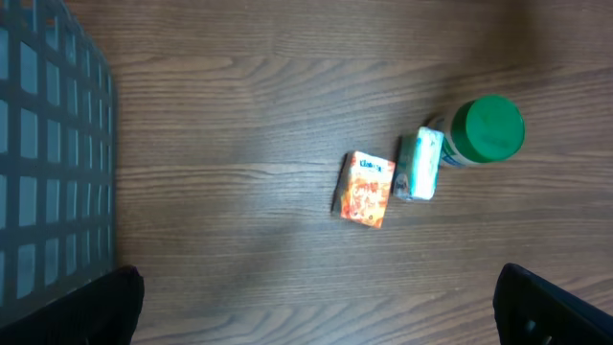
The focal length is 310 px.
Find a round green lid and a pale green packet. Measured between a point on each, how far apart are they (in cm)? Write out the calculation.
Round green lid: at (488, 128), depth ≈ 30.1 cm
Pale green packet: at (416, 173), depth ≈ 32.3 cm
Offset in the image plane ≈ 7.7 cm
Depth offset = 32.3 - 30.1 = 2.2 cm
Total distance = sqrt(offset in the image plane^2 + depth offset^2) = sqrt(7.7^2 + 2.2^2) = 8.0 cm
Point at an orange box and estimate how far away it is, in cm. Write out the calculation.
Position in the image: (365, 183)
Edges: (355, 220), (374, 157)
Size in the image = sqrt((374 - 355)^2 + (220 - 157)^2) = 66 px
True size ≈ 7.2 cm
Distance from the camera = focal length * true size / size in the image = 310 * 7.2 / 66 = 33.8 cm
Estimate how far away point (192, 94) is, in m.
0.343
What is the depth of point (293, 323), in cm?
34.3
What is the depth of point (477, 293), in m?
0.377
